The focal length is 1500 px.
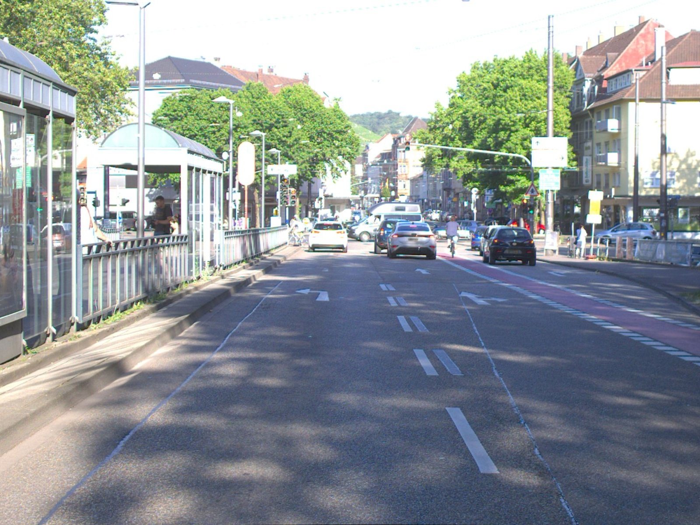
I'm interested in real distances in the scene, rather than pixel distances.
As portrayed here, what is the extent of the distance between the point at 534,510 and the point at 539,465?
150 centimetres

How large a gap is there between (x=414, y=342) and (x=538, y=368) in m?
3.06

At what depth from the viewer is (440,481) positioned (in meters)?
8.94

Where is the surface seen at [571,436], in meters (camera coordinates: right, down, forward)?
(1.59, 1.24, 10.75)

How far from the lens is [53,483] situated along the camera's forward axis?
28.6 ft

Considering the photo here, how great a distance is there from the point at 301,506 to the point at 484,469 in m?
1.72

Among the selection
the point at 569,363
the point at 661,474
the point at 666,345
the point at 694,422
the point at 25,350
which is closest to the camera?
the point at 661,474

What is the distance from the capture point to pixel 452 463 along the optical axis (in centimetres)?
966

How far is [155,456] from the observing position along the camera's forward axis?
9706 mm

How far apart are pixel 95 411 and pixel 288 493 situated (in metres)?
3.93

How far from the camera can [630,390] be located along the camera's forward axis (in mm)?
13924

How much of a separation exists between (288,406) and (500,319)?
1106cm

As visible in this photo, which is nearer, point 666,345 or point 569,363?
point 569,363

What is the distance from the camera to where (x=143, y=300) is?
20.6 meters

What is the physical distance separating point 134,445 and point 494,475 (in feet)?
8.38

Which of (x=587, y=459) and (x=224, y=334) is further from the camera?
(x=224, y=334)

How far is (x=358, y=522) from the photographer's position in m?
7.71

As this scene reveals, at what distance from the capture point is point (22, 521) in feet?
25.0

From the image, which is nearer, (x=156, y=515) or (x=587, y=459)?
(x=156, y=515)

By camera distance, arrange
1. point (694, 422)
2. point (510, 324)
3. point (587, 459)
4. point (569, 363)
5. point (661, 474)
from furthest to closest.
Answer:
point (510, 324) > point (569, 363) > point (694, 422) > point (587, 459) > point (661, 474)

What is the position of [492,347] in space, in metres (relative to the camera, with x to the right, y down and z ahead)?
(1.73, 1.03, 18.19)

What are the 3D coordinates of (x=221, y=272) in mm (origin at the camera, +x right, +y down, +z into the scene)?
(-2646, 197, 30838)

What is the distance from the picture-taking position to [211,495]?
8.45 m
